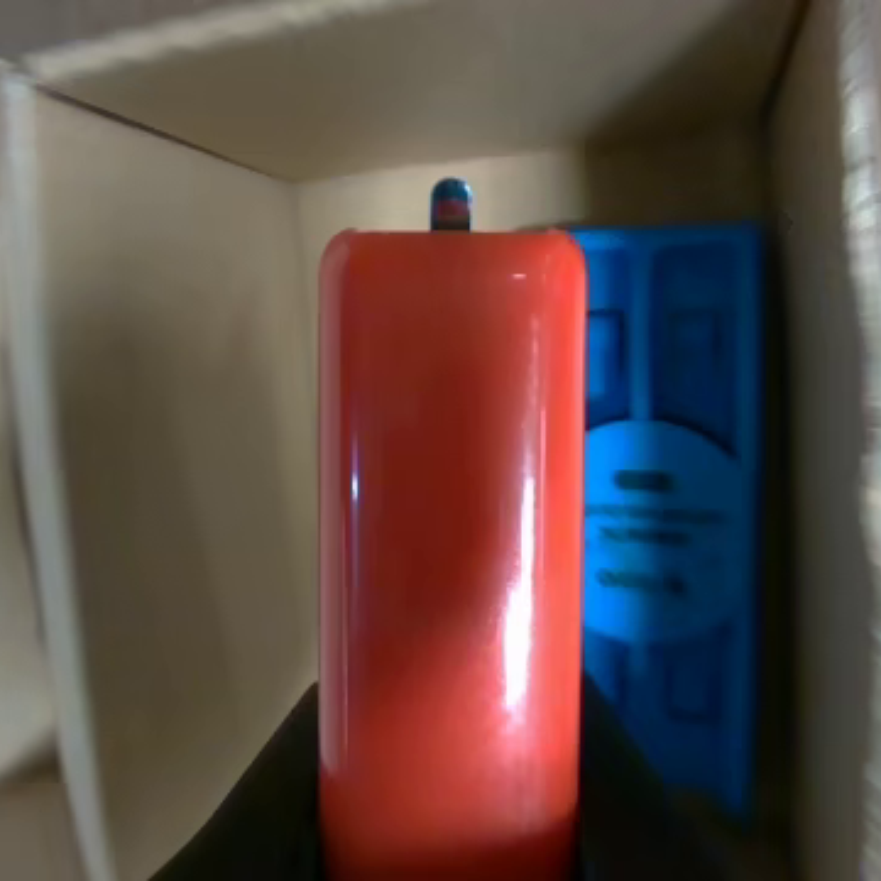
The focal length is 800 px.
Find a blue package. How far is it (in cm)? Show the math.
Pixel: (676, 392)
Edges: (667, 227), (680, 785)
Size in the image = √((680 - 667)² + (785 - 227)²) = 558 px
True size ≈ 13.3 cm
Depth = focal length · true size / size in the image = 800 · 13.3 / 558 = 19.1 cm
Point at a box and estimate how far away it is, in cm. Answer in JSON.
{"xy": [130, 172], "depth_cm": 17.0}
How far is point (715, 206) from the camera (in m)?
0.198
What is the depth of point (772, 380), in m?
0.184
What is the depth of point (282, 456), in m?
0.227
